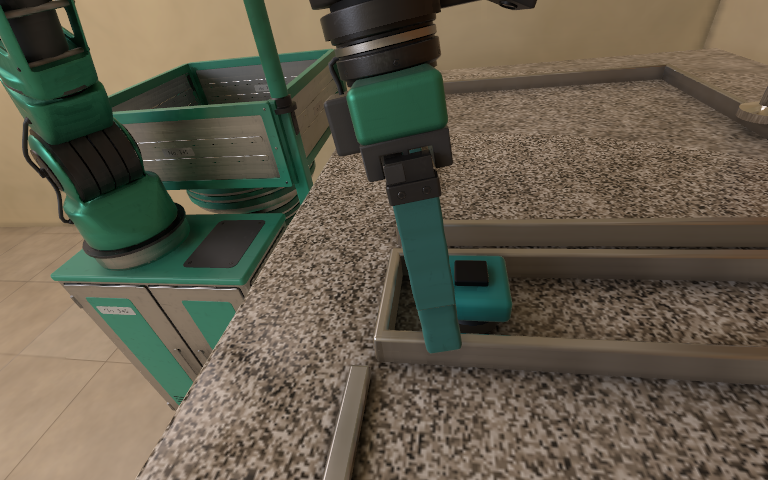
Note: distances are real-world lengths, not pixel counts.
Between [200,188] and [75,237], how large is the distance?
7.303ft

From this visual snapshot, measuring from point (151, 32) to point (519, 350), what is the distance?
6.690ft

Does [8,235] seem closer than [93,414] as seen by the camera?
No

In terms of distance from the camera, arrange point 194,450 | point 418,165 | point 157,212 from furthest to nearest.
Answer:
point 157,212 → point 194,450 → point 418,165

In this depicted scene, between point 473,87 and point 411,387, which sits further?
point 473,87

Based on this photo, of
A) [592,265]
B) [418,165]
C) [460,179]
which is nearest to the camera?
[418,165]

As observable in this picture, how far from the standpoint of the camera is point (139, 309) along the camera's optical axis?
2.324ft

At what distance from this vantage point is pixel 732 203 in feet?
1.42

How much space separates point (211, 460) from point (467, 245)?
0.31m

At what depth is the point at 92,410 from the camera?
132.6cm

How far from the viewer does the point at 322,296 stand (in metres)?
0.38

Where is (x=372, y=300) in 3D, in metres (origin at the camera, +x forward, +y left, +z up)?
(0.369, 0.012, -0.061)

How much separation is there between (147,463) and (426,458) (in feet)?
0.66

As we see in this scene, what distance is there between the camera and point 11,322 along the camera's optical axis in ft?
5.76

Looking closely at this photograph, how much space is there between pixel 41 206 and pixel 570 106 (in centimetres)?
310.1

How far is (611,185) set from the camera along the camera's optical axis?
0.49 meters

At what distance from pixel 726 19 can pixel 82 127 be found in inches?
74.03

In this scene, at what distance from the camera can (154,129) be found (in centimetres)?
71.6

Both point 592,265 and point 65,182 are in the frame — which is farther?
point 65,182

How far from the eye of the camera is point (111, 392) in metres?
1.38

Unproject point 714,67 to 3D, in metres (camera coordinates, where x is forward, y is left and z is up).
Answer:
(0.845, -0.764, 0.399)

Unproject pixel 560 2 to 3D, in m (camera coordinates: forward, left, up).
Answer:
(1.357, -0.655, 0.882)

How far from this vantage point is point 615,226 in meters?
0.38
